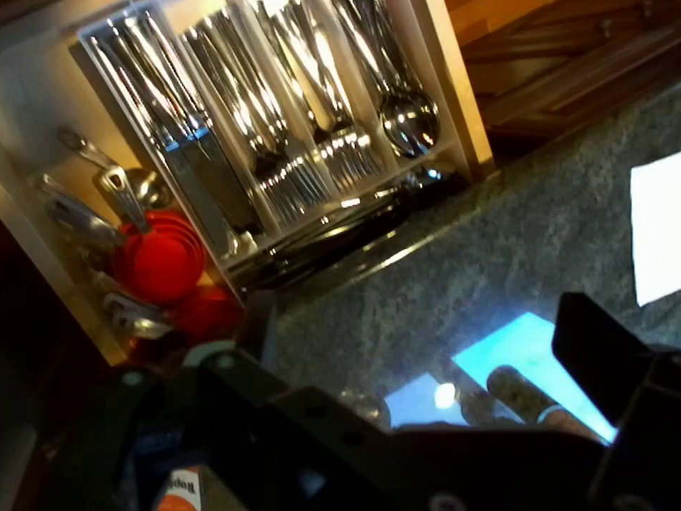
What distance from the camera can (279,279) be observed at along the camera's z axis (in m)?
0.548

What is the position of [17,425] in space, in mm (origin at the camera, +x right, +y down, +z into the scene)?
(-296, 156, 461)

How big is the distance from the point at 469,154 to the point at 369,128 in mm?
109

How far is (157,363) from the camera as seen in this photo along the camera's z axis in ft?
1.746

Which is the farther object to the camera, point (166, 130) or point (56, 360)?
point (56, 360)

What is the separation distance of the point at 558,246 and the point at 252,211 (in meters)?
0.301

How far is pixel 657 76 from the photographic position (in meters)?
0.531

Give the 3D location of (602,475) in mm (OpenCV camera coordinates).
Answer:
(37, 31, 76)

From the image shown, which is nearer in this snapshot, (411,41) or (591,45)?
(411,41)

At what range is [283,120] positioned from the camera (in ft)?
1.706

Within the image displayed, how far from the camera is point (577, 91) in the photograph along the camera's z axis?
1.999 feet

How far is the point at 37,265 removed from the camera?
0.449 metres

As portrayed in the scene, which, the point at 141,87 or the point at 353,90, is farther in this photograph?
the point at 353,90

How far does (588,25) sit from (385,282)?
26.86 inches

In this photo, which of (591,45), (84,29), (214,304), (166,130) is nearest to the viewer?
(84,29)

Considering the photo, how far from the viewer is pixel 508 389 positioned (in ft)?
1.747

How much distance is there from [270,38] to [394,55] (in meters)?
0.124

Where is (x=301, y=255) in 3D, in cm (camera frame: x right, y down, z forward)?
(-4.3, 0.0, 55.7)

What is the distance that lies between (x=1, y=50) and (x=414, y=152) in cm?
37.5

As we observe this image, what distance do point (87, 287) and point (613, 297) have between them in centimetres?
52.4

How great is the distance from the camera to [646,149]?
1.639 feet

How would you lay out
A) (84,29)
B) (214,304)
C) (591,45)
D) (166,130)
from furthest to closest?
(591,45)
(214,304)
(166,130)
(84,29)

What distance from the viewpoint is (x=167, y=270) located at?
1.714 feet
